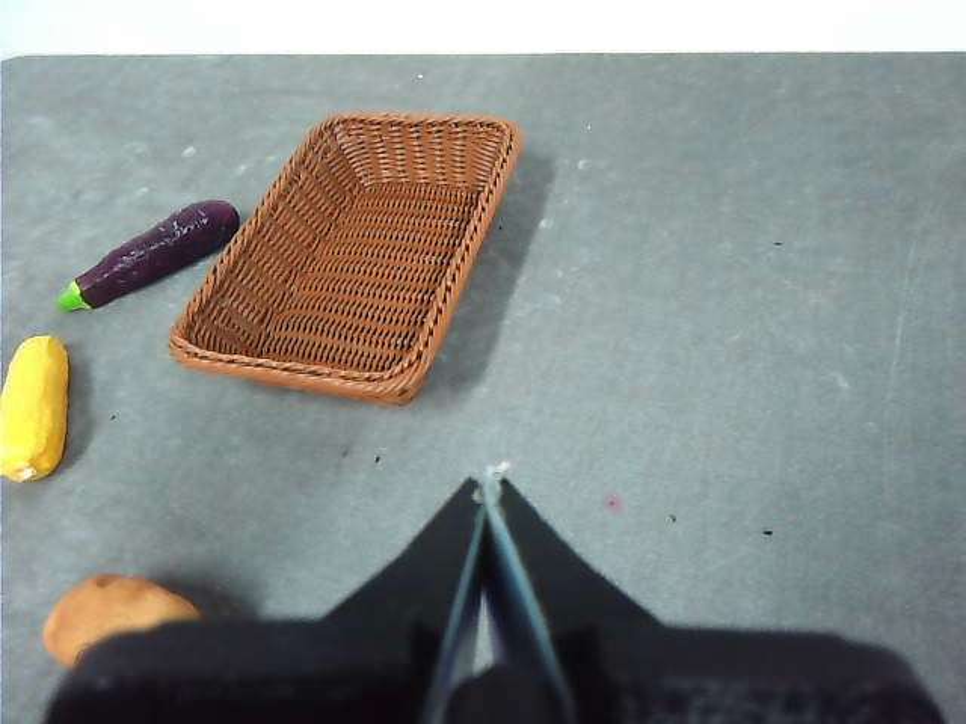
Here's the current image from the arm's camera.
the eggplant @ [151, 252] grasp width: 3.9 cm.
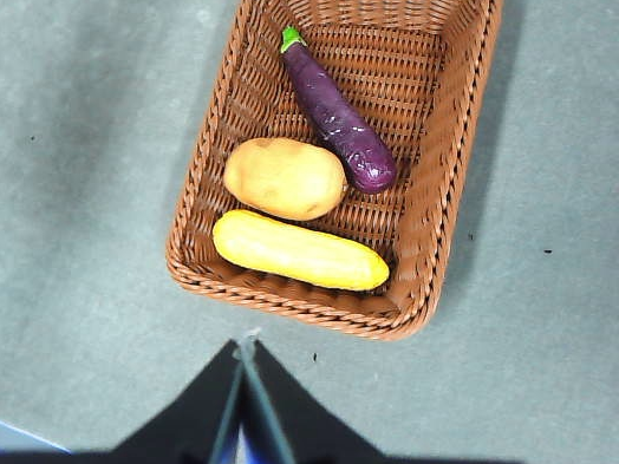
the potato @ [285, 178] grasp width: 5.5 cm.
